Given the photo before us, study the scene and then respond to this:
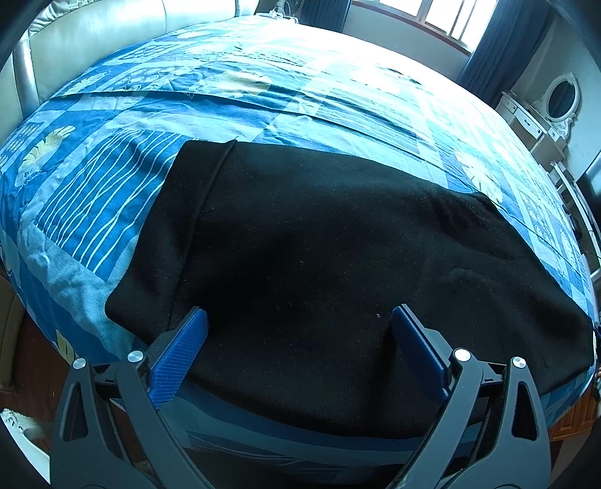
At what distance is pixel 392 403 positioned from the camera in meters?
0.09

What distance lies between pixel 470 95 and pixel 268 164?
4.965 feet

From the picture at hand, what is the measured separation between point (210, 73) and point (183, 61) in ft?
0.46

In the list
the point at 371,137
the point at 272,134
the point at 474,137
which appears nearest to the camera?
the point at 272,134

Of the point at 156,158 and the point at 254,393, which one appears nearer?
the point at 254,393

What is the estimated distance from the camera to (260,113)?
0.24 metres

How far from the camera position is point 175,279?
0.347ft

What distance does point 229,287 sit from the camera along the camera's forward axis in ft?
0.35

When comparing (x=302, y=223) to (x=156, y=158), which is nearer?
(x=302, y=223)

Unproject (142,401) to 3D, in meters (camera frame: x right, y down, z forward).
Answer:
(-0.044, 0.044, 0.041)

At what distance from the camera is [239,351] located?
0.10 meters

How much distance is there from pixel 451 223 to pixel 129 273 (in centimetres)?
23.0

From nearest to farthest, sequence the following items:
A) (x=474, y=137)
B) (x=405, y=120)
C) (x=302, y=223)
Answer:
1. (x=302, y=223)
2. (x=405, y=120)
3. (x=474, y=137)

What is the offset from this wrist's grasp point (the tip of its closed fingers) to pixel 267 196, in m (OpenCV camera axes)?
(-0.018, -0.061, 0.000)

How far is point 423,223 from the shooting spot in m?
0.15

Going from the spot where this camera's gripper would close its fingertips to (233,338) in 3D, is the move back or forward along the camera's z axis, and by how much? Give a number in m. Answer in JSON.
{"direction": "back", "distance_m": 0.031}

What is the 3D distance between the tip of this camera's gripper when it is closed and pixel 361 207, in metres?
0.07

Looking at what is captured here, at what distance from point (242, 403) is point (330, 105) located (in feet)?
1.09

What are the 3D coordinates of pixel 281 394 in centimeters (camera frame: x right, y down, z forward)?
(-0.8, 6.8, 8.8)

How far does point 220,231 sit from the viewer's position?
119 mm

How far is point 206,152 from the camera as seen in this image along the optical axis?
147 mm

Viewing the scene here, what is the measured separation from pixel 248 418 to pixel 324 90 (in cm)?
40.4

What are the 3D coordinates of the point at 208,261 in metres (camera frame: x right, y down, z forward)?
(-0.047, 0.009, 0.112)

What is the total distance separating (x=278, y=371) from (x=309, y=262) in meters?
0.06

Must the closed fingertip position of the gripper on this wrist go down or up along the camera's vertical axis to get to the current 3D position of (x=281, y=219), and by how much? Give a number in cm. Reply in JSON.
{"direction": "up", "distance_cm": 4.7}

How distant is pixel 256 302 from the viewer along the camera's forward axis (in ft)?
0.35
